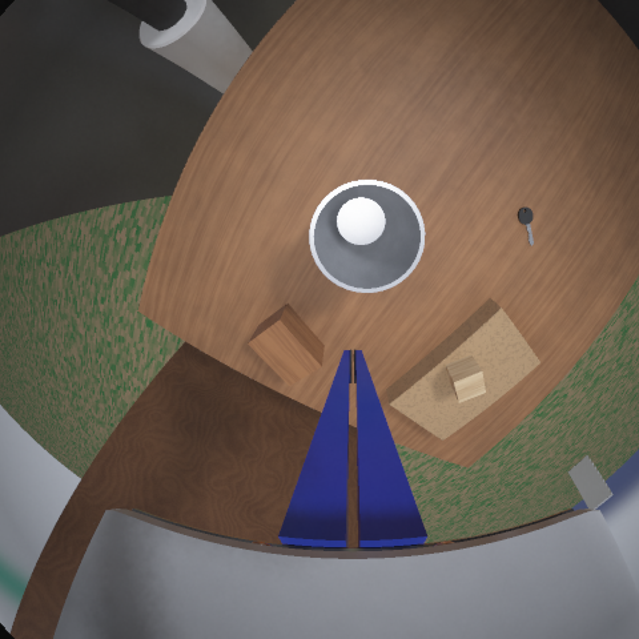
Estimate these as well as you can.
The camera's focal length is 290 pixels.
Camera view: the cup @ <366, 236> left or right of the gripper? Right.
Camera view: the cube @ <466, 378> left or right of the gripper? Right.
Camera view: the block @ <288, 345> left or right of the gripper? Left.
Camera view: the key @ <526, 221> left or right of the gripper? Right.
